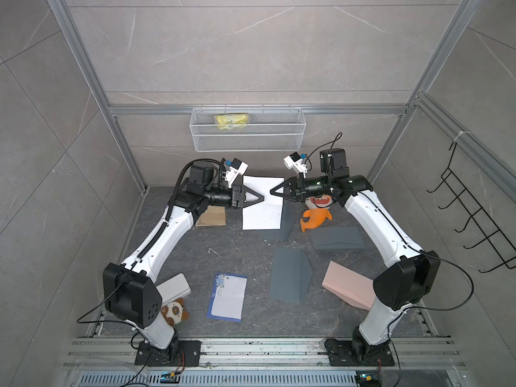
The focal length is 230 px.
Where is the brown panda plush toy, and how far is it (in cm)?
(174, 313), 80.0 cm
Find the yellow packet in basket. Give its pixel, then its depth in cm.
(235, 122), 85.5 cm
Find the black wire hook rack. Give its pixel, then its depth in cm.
(510, 258), 59.3 cm
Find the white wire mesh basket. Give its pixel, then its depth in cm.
(229, 129), 90.7 cm
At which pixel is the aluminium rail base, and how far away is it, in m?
(90, 362), 0.748 m
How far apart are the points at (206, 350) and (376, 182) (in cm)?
110.8
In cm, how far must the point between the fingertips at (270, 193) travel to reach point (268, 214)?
6.5
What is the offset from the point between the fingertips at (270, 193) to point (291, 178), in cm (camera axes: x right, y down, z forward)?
5.9, -4.1, -2.7
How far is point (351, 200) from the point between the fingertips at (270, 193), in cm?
23.2
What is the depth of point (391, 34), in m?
0.764
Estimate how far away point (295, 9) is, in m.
0.703
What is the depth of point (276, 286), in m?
0.895
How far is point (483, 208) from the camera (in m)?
0.671
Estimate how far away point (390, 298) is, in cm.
49.2
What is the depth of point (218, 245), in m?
1.006
